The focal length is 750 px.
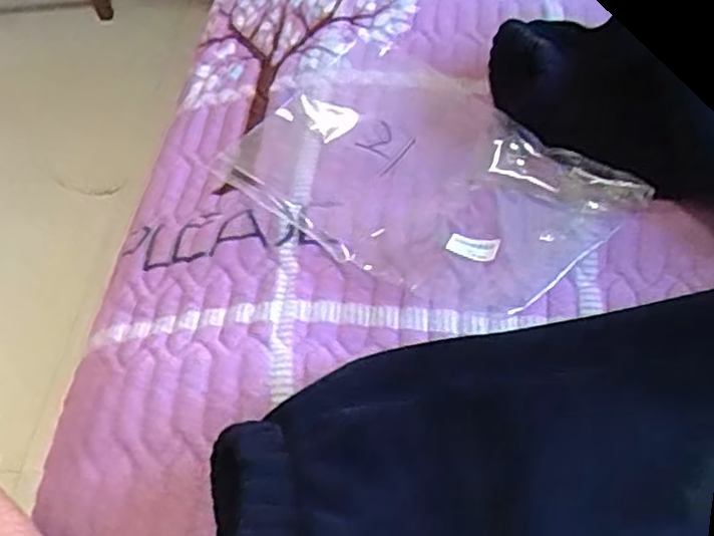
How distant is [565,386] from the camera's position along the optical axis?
416 millimetres

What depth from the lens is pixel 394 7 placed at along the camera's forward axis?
24.57 inches

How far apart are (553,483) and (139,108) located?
1.53 metres

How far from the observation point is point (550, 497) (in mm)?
374

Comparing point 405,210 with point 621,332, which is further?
point 405,210

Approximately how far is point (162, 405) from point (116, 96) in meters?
1.42

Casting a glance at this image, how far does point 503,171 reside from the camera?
1.639ft

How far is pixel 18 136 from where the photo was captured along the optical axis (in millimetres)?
1844

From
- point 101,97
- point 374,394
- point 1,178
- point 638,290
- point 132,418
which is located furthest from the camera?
point 1,178

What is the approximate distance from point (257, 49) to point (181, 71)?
1.00 metres

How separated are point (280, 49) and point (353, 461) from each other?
40.4cm

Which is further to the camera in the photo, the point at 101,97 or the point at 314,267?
the point at 101,97

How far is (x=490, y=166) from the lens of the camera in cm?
51.0

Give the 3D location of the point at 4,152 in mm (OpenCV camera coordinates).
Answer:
(-874, -287, 1863)

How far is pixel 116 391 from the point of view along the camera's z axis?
0.45 metres

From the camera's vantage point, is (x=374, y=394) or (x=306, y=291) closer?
(x=374, y=394)

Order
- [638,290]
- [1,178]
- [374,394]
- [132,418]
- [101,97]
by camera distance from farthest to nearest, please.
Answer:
[1,178] > [101,97] > [638,290] > [132,418] > [374,394]

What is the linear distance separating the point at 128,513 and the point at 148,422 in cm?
5.1

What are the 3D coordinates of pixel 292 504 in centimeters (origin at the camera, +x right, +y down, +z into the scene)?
(-2.8, 10.4, 33.0)

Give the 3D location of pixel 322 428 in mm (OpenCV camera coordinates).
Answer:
(-16, 76, 357)

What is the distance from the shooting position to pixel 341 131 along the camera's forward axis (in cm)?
53.2

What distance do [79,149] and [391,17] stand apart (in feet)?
4.55

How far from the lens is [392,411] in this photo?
0.39 metres
